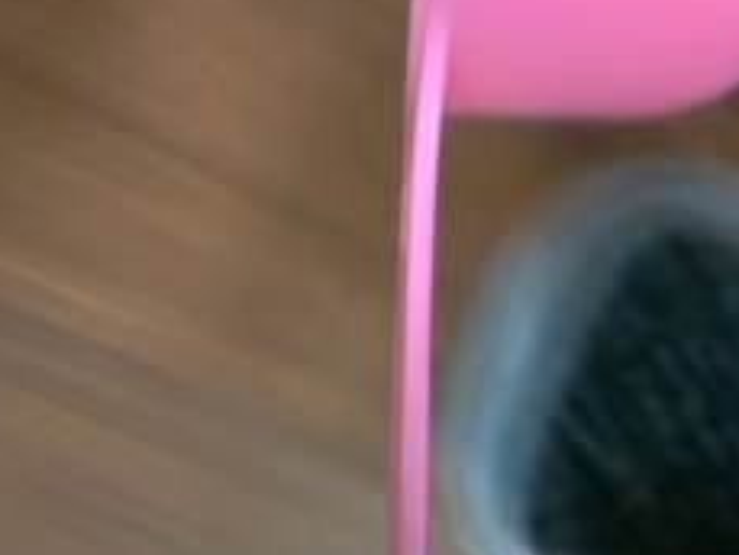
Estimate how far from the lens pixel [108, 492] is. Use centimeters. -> It's about 27.9 centimeters away.
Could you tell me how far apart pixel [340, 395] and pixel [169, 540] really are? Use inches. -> I get 2.4 inches.
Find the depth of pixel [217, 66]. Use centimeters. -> Roughly 27.9 centimeters from the viewpoint.
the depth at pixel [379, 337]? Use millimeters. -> 301 millimeters from the camera.
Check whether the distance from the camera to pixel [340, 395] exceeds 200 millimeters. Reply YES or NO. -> YES.
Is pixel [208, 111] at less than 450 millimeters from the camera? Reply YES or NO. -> YES.
